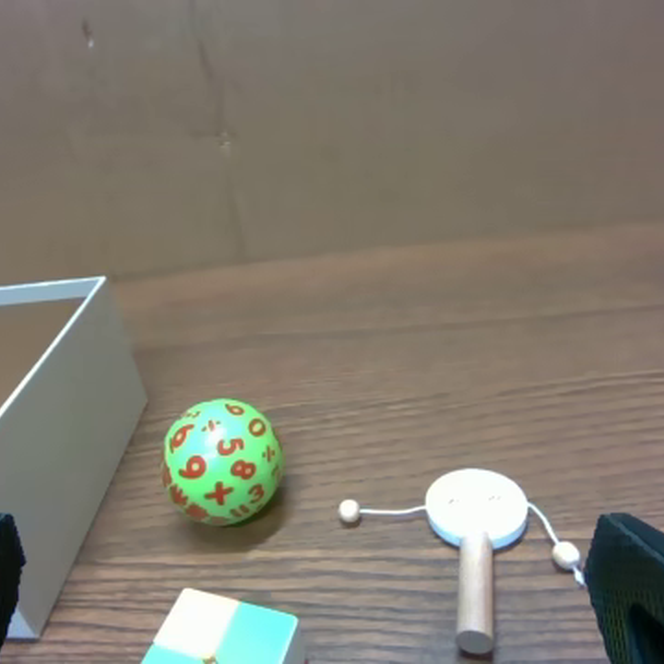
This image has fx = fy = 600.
[INFO] the little rattle drum lateral offset: 92 mm to the right.
[INFO] L/R of the green numbered ball w.r.t. gripper: Left.
[INFO] the green numbered ball z distance from camera: 296 mm.
